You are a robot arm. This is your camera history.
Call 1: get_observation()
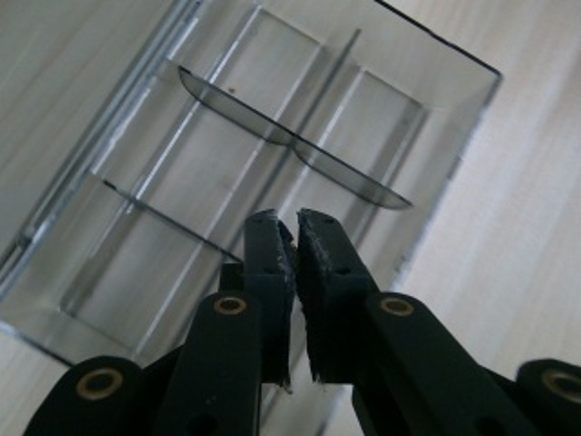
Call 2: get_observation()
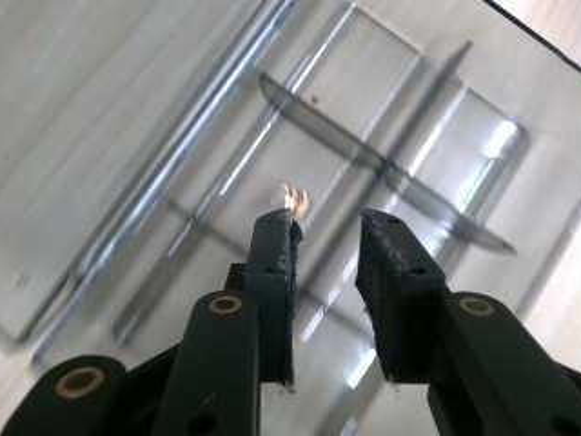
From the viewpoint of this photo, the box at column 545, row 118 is 184 mm away.
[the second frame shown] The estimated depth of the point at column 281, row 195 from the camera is 172 mm.
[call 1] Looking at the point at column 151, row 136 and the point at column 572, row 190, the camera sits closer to the point at column 151, row 136.
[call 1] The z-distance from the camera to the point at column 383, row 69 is 214 mm.
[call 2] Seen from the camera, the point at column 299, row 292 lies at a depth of 170 mm.
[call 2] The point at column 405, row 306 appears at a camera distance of 76 mm.
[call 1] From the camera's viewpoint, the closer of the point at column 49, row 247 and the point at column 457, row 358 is the point at column 457, row 358.
